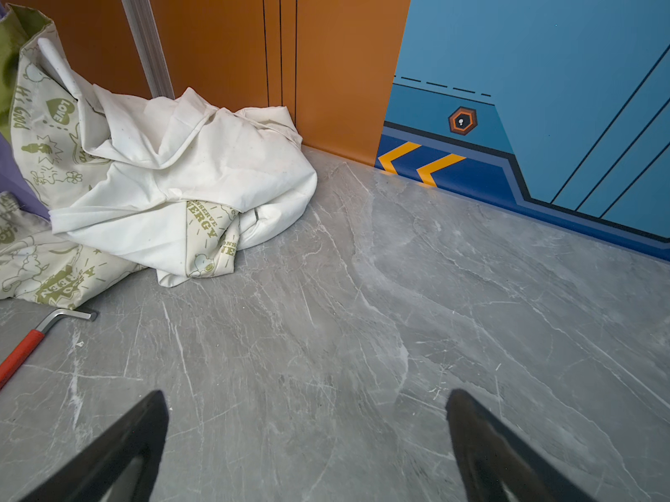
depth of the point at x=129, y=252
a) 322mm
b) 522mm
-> a
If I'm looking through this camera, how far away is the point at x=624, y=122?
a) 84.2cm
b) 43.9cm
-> b
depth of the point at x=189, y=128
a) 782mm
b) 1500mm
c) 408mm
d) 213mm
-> c
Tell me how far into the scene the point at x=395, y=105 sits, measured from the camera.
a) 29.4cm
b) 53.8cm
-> b
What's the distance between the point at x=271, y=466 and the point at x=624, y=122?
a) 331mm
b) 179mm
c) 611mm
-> c
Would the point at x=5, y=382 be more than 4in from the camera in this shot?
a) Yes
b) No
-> a
